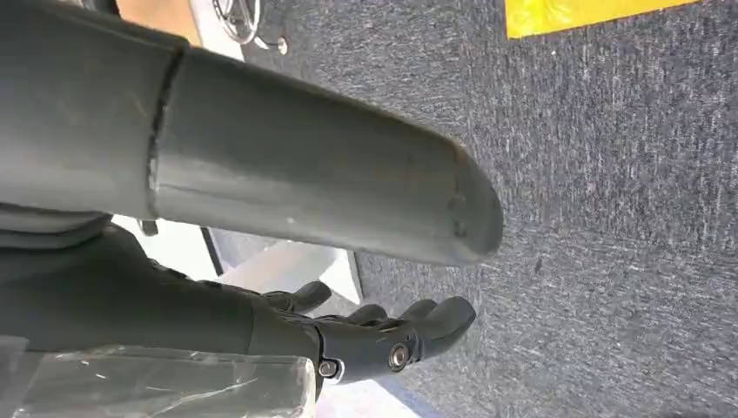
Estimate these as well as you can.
Prompt: How far off is the point at 718,254 from whoever took this picture? Answer in inches.
Response: 18.4

Prompt: From the camera's point of view, is the point at 517,212 or the point at 615,268 farther away?
Response: point at 517,212

Prompt: Distance of the point at 317,23 relative to the point at 620,247? Answer in inches.
Response: 31.5

Prompt: Tell me the distance from the viewpoint to the point at 620,247. Answer in inches.
Response: 21.9

Prompt: I want to know how far the point at 639,360 is from the camera. Answer in inches.
Response: 23.3

Prompt: What distance separates the point at 615,268 from the point at 517,212? Answer in inches.
Response: 6.8

